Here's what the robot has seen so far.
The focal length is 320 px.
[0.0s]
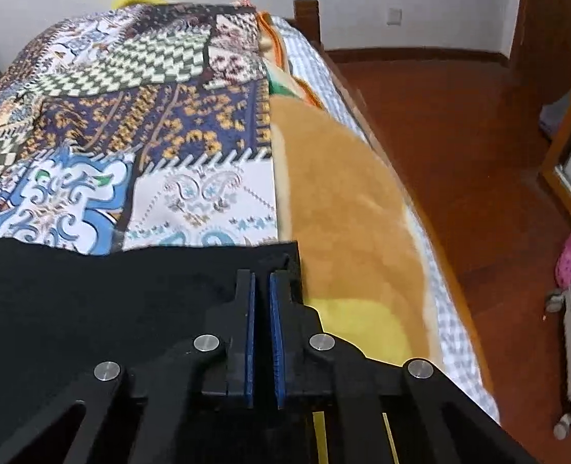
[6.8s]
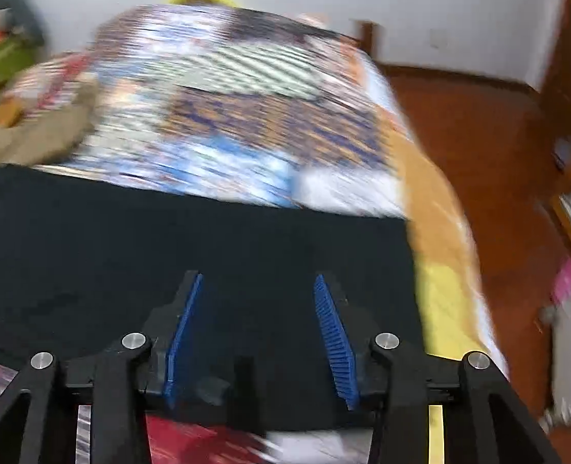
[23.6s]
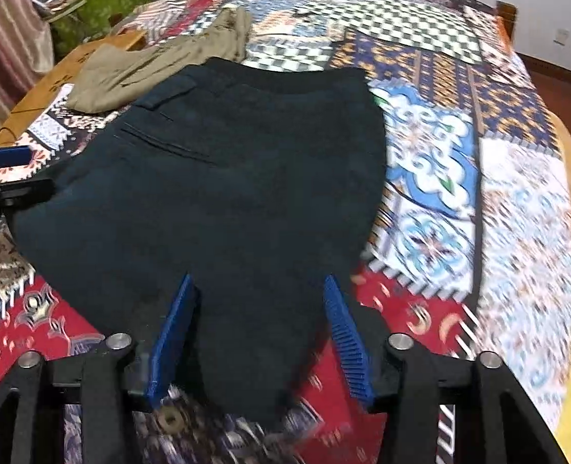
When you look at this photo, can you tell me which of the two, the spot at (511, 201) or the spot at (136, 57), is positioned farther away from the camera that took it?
The spot at (136, 57).
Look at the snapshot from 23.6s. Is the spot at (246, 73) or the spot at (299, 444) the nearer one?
The spot at (299, 444).
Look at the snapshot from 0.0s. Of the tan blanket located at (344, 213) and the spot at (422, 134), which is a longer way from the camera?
The spot at (422, 134).
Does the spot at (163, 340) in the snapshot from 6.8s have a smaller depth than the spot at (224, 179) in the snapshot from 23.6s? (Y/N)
Y.
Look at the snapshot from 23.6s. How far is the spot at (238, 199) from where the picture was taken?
About 16.3 cm.
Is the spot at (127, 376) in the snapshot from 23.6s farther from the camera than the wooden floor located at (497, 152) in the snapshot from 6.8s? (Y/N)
N.
